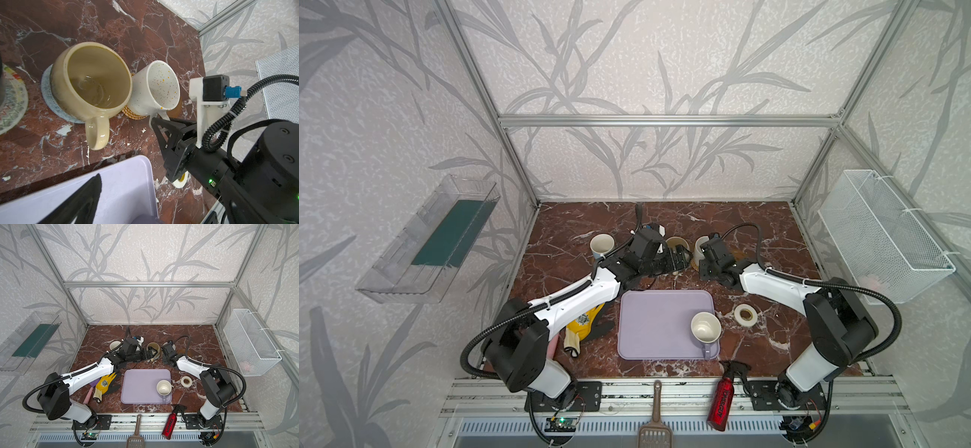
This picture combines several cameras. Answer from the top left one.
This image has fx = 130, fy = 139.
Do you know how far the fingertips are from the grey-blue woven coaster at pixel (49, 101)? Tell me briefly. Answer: Approximately 8.1 inches.
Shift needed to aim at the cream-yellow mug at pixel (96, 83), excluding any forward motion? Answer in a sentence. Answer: The offset is 4.7 inches to the left and 1.0 inches up.
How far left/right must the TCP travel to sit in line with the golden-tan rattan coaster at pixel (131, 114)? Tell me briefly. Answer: Roughly 2.5 inches to the left.
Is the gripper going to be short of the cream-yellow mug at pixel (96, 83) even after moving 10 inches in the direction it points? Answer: no
